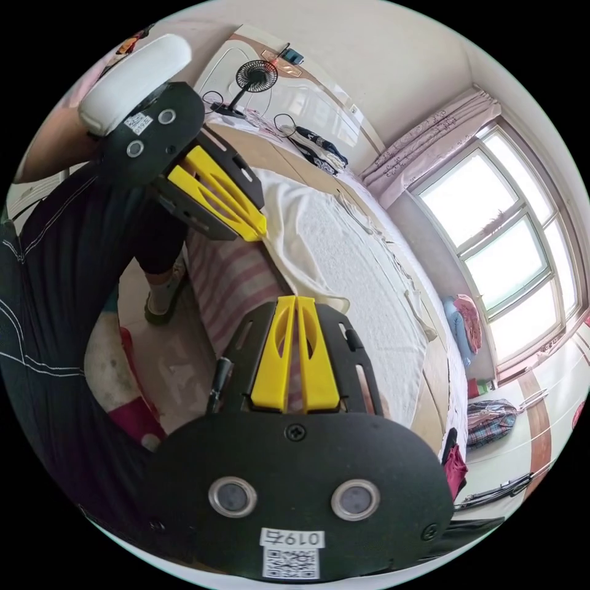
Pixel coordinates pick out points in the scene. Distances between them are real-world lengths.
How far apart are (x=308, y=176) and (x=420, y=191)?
2.887 m

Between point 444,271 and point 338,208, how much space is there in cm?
256.8

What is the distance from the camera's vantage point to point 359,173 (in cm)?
219.6

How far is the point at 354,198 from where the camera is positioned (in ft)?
3.501

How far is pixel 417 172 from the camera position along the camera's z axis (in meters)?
1.750

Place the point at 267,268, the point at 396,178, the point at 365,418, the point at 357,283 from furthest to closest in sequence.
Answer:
the point at 396,178
the point at 357,283
the point at 267,268
the point at 365,418

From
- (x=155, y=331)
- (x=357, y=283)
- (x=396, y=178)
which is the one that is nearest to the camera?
(x=357, y=283)

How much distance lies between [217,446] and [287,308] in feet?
0.273

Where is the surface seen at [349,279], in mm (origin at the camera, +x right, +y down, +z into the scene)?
(129, -54, 396)

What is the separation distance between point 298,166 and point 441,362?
3.903 feet

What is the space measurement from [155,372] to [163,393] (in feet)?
0.351

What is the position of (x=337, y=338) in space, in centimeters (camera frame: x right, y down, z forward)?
(2.2, 1.9, 8.6)

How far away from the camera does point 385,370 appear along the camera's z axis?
0.315m

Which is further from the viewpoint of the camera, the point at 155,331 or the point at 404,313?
the point at 155,331

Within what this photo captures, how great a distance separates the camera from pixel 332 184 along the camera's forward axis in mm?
878

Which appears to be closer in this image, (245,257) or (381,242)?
(245,257)

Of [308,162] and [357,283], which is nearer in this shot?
[357,283]

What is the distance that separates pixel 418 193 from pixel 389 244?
2.382 meters

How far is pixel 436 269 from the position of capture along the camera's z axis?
2.119 metres

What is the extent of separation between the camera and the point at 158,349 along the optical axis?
2.270 ft

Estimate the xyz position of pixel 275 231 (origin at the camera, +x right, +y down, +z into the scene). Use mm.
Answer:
(-37, -135, 308)

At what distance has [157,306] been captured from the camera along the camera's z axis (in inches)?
26.44

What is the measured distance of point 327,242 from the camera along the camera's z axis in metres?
0.421
